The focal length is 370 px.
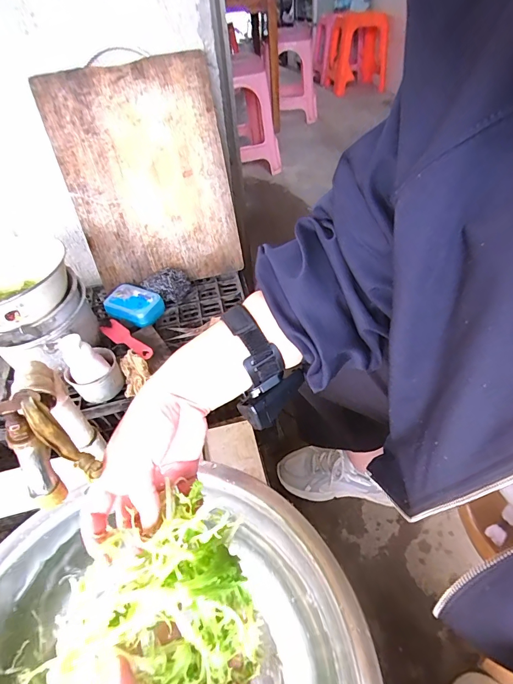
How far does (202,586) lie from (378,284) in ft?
0.815

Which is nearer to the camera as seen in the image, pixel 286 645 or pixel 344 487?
pixel 286 645

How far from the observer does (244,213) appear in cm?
159.7

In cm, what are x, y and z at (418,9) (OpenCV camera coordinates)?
(8.2, -16.8, 18.7)

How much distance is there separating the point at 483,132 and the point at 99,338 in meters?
0.705

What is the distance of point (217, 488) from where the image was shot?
39.9 cm

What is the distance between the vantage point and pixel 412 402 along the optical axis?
0.297 metres

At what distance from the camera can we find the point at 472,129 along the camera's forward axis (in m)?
0.164

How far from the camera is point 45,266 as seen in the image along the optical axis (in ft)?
2.987

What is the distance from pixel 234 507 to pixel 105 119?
2.241 feet

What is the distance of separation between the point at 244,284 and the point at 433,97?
644 mm

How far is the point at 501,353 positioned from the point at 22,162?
0.854 metres

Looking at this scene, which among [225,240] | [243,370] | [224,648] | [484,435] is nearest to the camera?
[484,435]

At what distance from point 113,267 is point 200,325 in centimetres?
23.2

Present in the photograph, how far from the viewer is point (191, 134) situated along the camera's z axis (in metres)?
0.704

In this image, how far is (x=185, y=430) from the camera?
0.319 m

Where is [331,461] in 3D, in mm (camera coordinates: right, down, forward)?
(142, 227, 701)

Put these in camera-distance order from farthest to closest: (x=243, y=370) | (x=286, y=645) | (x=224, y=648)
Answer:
(x=286, y=645) > (x=243, y=370) > (x=224, y=648)

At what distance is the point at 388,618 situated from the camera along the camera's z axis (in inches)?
23.60

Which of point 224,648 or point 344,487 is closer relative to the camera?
point 224,648

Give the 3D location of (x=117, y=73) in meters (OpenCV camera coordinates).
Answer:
(-0.236, -0.458, 0.632)

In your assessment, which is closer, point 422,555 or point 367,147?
point 367,147

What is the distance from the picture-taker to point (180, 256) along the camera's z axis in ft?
2.627
